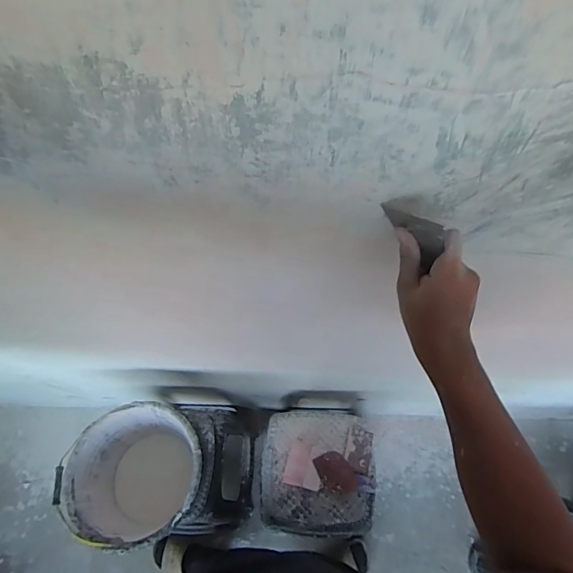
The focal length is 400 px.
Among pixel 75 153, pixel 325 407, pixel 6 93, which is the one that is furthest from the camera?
pixel 325 407

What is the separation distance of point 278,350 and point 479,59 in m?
0.760

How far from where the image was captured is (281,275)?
0.812 meters

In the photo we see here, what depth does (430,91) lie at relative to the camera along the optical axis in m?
0.273

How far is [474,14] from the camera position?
0.227 meters

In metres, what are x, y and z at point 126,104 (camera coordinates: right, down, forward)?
(-0.117, -0.133, 0.296)

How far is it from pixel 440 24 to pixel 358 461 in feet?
3.340

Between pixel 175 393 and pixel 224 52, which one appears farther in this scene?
pixel 175 393

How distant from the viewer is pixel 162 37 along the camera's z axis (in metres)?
0.247

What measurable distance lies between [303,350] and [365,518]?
1.512 feet

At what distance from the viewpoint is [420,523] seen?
1.421 m

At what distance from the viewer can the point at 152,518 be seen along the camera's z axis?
108.4 centimetres

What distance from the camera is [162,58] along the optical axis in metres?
0.261

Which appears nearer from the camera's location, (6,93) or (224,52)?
(224,52)

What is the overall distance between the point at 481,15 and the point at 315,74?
0.100 meters

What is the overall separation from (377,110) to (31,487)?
1.923m

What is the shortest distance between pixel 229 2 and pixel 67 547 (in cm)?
188.9

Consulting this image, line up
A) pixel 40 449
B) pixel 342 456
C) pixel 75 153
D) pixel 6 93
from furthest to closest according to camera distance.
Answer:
pixel 40 449
pixel 342 456
pixel 75 153
pixel 6 93

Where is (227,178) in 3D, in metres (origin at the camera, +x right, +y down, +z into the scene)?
(-0.053, -0.098, 0.364)

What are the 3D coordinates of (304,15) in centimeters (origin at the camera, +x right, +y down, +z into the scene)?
(1.0, -15.6, 23.3)

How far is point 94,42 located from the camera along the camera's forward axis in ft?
0.835

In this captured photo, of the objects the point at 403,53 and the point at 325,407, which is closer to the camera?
the point at 403,53

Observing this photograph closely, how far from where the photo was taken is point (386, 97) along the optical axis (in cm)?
27.8
